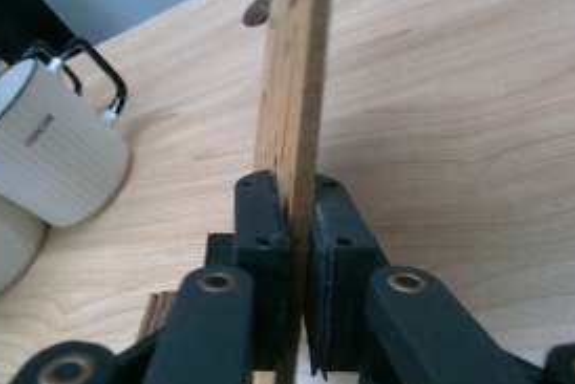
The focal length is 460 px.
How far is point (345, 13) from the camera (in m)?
0.309
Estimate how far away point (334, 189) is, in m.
0.105
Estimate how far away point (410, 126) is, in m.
0.221
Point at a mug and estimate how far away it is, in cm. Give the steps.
Location: (30, 141)
Endpoints: (4, 193), (82, 103)
Apparent size = √((82 - 4)² + (193 - 103)²) = 119 px
True size ≈ 7.9 cm
Distance from the camera = focal length × true size / apparent size = 460 × 7.9 / 119 = 30.5 cm
